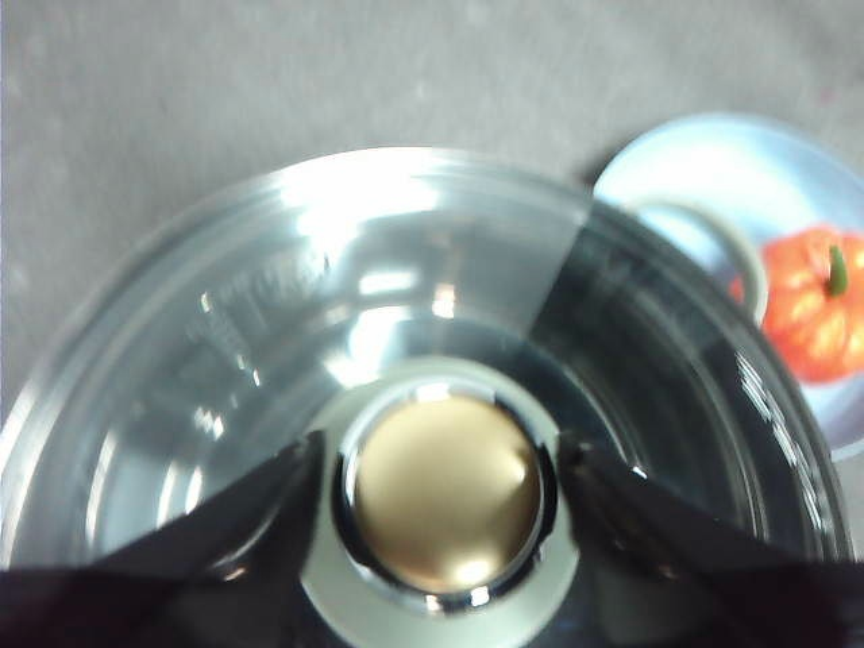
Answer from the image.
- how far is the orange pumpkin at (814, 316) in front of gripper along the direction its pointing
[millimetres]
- That'd be 182 mm.
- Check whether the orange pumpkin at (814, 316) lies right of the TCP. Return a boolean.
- True
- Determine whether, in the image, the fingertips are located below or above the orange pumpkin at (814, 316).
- The fingertips appear below the orange pumpkin at (814, 316) in the image.
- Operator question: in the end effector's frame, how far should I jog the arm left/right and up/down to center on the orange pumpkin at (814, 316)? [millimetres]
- You'd move 190 mm to the right and 35 mm down.
